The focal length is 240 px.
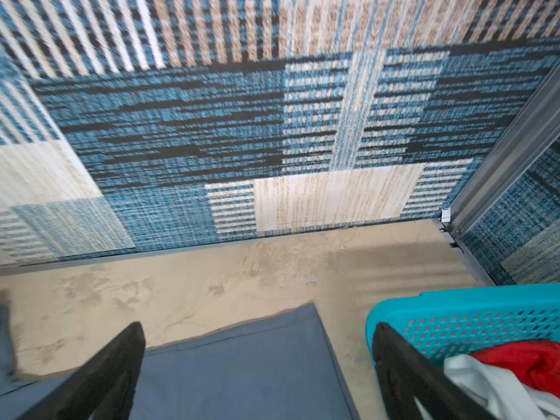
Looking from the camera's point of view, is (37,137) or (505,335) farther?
(505,335)

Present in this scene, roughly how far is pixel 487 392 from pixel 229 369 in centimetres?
24.7

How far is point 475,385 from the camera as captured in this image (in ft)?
0.761

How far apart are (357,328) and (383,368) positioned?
248 mm

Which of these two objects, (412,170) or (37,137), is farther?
(412,170)

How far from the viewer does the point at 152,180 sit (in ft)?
1.009

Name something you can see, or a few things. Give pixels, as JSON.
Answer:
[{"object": "turquoise mesh basket", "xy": [472, 309]}]

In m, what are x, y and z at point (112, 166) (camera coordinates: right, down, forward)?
(-0.215, -0.052, 0.283)

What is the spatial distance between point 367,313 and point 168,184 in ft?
1.036

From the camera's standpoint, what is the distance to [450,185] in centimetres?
40.7

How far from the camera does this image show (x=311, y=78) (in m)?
0.254

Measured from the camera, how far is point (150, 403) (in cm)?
25.4

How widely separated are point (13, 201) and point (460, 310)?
53.8 cm

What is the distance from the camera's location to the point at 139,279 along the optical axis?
0.343m

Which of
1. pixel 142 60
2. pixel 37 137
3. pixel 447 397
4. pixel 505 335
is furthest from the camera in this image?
pixel 505 335

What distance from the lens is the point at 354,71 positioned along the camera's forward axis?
25.7cm

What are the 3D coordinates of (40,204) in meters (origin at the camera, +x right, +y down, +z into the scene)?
(-0.335, -0.007, 0.300)

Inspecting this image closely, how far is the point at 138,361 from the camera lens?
0.086 metres
